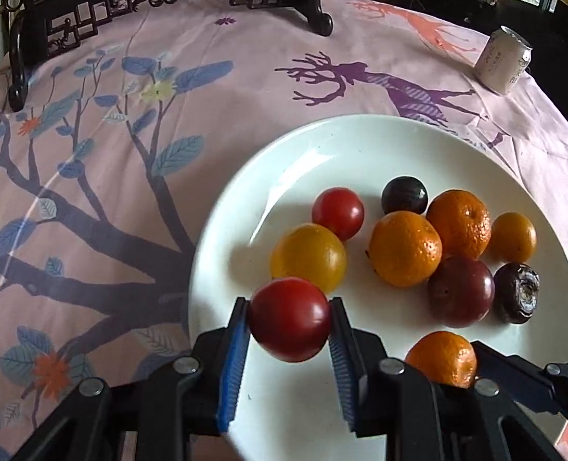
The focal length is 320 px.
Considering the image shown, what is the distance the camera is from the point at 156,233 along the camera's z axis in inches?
7.14

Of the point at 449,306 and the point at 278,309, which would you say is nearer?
the point at 278,309

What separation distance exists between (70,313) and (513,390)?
233 millimetres

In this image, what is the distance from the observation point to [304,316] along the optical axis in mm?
106

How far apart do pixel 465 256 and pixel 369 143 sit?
0.099m

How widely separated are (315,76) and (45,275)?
0.278 metres

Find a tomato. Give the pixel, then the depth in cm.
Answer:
(290, 318), 10.5 cm

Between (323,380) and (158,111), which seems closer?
(323,380)

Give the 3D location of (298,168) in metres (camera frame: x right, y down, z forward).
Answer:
(0.009, -0.037, 0.188)

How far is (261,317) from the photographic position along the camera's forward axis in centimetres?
10.8

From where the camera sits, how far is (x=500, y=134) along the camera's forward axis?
0.894 ft

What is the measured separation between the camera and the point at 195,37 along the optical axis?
305mm

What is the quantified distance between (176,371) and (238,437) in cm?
5.1

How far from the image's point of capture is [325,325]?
0.360 ft

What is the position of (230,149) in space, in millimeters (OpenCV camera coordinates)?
(-38, -57, 218)

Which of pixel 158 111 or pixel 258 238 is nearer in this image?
pixel 258 238

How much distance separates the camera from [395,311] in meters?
0.168

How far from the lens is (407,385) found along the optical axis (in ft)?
0.227
